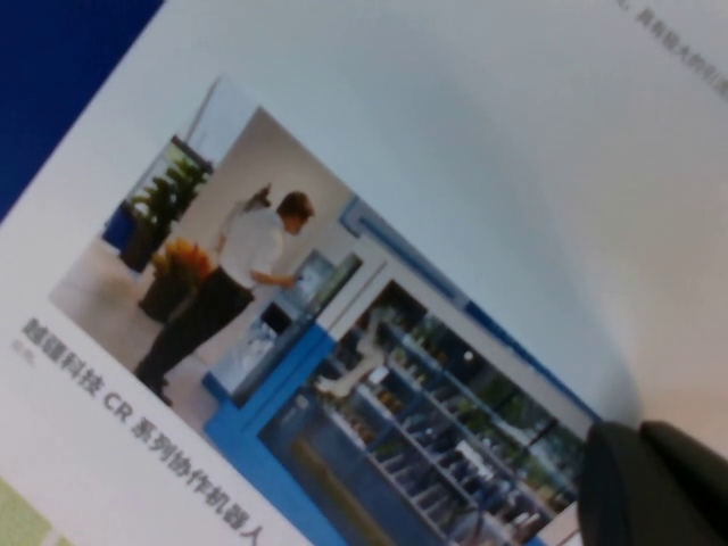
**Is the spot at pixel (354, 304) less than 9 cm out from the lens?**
no

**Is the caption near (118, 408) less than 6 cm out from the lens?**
no

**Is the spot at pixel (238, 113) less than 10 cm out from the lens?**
no

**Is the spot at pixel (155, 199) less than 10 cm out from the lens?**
no

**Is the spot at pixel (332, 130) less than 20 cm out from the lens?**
yes

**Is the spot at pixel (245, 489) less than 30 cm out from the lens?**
yes

